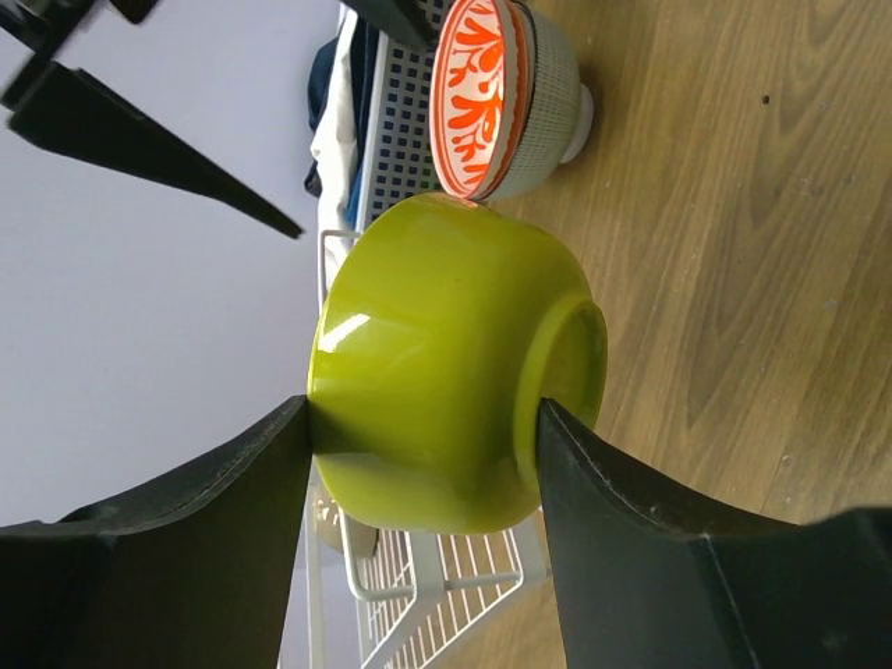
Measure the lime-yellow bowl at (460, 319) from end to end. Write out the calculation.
True span ≈ 8.9 cm
Endpoints: (412, 528), (501, 216)
Span in the image = √((501 − 412)² + (528 − 216)²) = 324 px
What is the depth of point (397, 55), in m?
0.41
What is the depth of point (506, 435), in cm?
13.4
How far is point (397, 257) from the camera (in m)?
0.14
